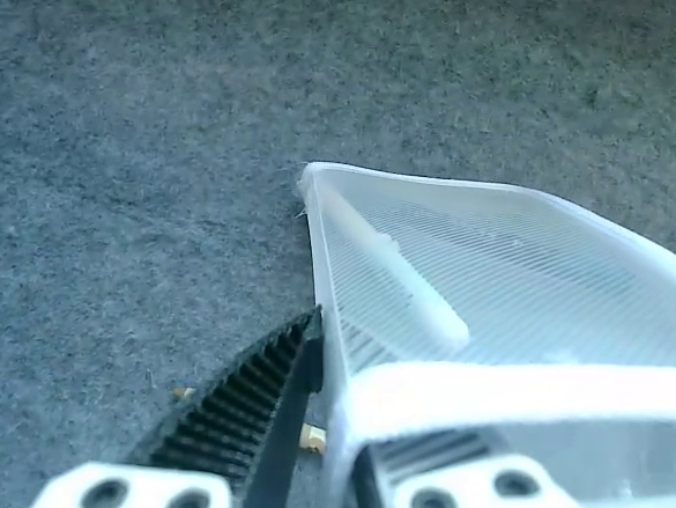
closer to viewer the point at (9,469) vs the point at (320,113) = point at (9,469)
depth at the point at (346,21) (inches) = 13
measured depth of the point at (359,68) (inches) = 12
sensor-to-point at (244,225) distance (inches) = 11
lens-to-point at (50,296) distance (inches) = 10
